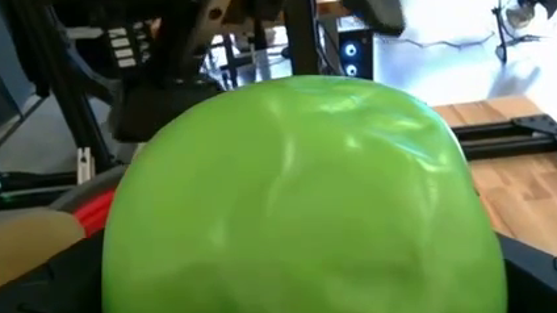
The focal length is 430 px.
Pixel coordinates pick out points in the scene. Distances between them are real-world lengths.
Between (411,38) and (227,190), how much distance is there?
12.032 ft

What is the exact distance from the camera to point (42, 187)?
0.76 m

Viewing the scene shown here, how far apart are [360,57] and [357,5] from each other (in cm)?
231.2

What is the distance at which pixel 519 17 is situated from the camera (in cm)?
287.8

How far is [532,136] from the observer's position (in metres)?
0.69

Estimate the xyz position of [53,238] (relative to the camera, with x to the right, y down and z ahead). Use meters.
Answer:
(-0.154, 0.056, 0.283)

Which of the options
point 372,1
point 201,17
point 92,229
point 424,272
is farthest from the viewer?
point 92,229

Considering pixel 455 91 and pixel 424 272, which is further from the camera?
pixel 455 91

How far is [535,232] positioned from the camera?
55.1 cm

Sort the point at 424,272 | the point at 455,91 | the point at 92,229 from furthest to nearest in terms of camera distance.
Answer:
the point at 455,91, the point at 92,229, the point at 424,272

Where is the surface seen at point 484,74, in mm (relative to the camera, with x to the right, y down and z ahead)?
(1325, -532, 2826)

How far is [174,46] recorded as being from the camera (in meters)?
0.18

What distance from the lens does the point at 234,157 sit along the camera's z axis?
0.204ft

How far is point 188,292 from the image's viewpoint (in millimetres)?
57

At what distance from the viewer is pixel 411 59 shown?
3166 millimetres

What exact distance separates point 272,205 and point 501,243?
0.05 metres

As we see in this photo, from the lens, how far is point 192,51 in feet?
0.61

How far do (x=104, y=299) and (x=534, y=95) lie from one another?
9.525 ft

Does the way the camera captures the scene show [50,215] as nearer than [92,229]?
Yes

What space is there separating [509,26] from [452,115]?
256.7cm

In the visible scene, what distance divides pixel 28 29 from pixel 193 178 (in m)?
0.62

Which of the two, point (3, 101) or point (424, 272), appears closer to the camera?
point (424, 272)

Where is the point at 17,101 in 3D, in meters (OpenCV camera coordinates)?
(-1.988, -0.416, 3.140)
